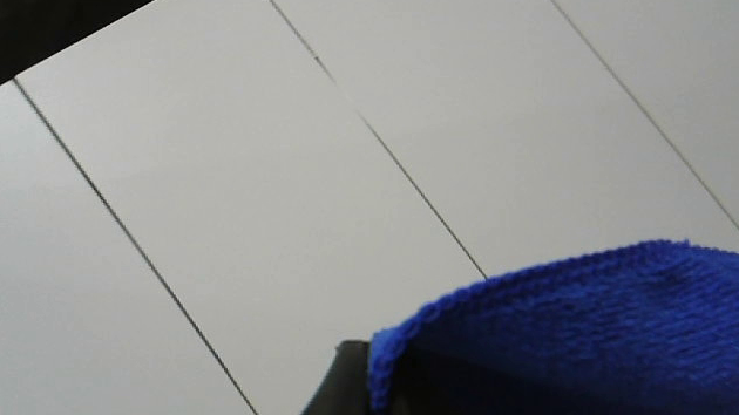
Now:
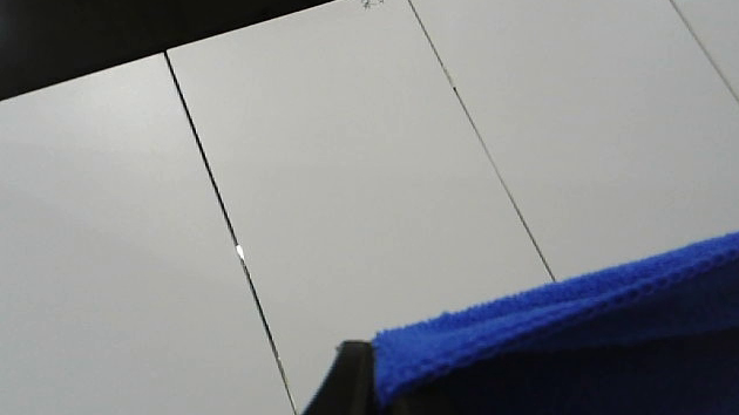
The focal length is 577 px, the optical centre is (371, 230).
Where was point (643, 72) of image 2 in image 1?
[482, 4]
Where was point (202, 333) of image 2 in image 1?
[136, 346]
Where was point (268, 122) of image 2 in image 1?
[142, 130]
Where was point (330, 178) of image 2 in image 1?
[218, 171]
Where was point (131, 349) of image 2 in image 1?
[73, 379]
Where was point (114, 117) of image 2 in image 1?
out of view
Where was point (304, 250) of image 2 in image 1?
[212, 245]
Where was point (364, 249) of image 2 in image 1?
[267, 230]
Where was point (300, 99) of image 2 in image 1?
[169, 99]
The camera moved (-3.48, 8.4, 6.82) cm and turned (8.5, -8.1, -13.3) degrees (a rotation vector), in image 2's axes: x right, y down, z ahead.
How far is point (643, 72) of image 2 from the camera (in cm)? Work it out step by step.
Same point in image 1: (482, 4)
Lens distortion: small
Corrected for the turn = (482, 4) rotated by (-8.5, 8.1, 13.3) degrees = (602, 130)
Disparity in y = 130 - 72 = 58 px
Pixels from centre = 130 - 230 = -100 px
Depth = (focal length * move down - pixels from centre * move ahead) / disparity = (577 * 8.4 - (-100) * 6.82) / 58 = (4846.8 - (-682)) / 58 = 5528.8 / 58 = 95.3 cm
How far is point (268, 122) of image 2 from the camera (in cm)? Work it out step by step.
Same point in image 1: (142, 130)
Lens distortion: small
Corrected for the turn = (142, 130) rotated by (-8.5, 8.1, 13.3) degrees = (252, 181)
Disparity in y = 181 - 122 = 59 px
Pixels from centre = 181 - 230 = -49 px
Depth = (focal length * move down - pixels from centre * move ahead) / disparity = (577 * 8.4 - (-49) * 6.82) / 59 = (4846.8 - (-334.18)) / 59 = 5180.98 / 59 = 87.8 cm
